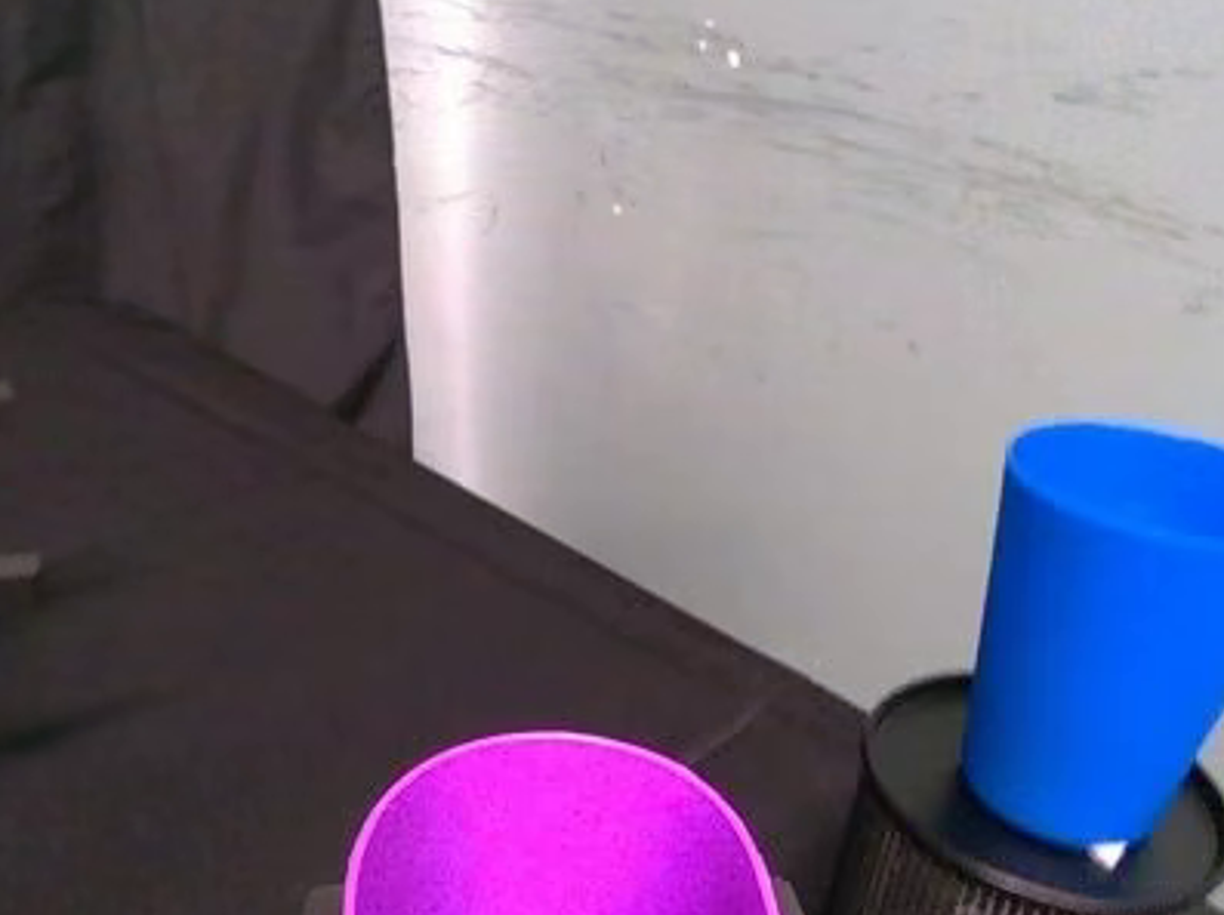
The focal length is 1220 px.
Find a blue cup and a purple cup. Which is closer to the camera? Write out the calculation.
Blue cup: pixel (1151, 559), depth ≈ 23.0 cm
Purple cup: pixel (562, 907), depth ≈ 17.1 cm
Comparison: 17.1 < 23.0
Closer: purple cup
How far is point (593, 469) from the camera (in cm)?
95.9
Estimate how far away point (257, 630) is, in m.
0.503
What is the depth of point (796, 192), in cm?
73.8
